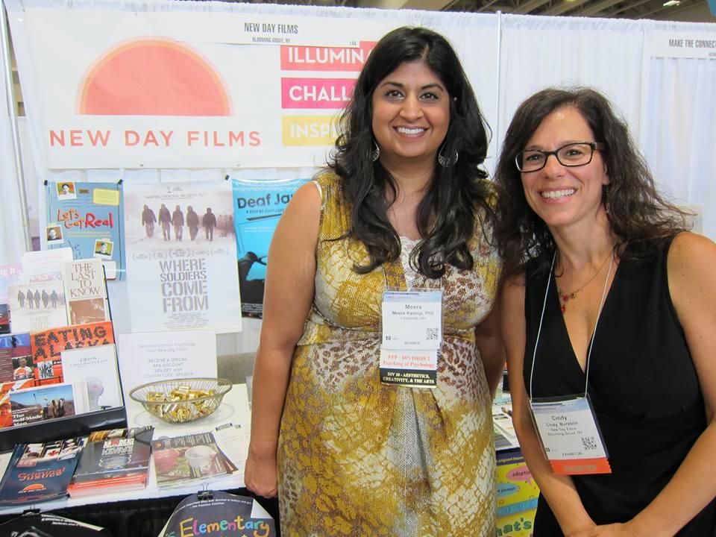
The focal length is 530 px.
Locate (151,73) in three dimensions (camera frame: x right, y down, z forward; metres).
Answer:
(-0.79, -0.74, 2.01)

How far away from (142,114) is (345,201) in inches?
48.9

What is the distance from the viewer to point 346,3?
9.01 meters

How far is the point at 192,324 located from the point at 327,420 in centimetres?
121

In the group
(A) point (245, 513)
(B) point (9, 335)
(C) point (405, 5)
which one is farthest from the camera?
(C) point (405, 5)

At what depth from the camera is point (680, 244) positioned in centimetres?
95

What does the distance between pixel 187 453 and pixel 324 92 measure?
4.77 ft

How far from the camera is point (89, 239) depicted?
208cm

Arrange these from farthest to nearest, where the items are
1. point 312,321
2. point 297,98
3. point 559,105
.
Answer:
point 297,98 → point 312,321 → point 559,105

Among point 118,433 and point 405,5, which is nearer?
point 118,433

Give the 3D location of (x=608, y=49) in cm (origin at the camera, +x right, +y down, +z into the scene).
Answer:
(112, -98, 235)

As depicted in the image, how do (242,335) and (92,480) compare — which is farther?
(242,335)

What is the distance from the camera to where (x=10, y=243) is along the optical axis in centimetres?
203

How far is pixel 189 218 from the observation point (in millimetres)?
2141

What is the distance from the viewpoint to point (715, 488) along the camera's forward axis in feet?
3.07

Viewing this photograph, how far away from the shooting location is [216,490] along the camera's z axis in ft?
4.92

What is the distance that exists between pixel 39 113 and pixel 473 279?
175 cm

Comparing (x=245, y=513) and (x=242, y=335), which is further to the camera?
(x=242, y=335)

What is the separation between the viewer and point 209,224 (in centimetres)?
217

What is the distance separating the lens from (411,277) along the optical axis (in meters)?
1.13

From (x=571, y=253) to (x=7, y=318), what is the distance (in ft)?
5.92

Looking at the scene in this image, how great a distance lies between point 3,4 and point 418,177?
5.60 feet

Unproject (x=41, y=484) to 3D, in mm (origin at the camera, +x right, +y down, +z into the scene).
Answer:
(-888, 606, 1478)
